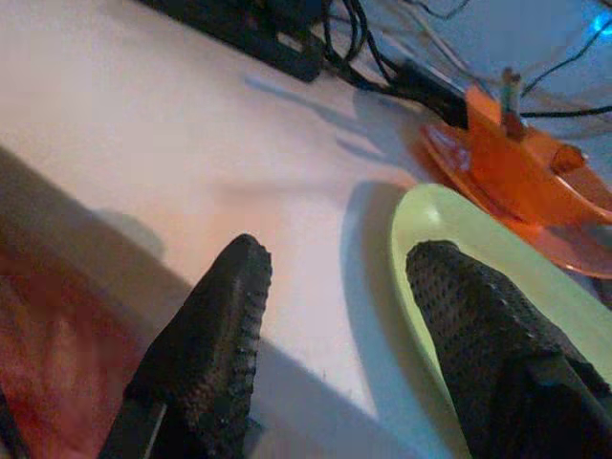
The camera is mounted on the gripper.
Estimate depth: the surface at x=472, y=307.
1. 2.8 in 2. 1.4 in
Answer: 1
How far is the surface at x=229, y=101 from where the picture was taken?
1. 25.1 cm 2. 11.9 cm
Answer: 1
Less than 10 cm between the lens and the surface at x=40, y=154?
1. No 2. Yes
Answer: 1
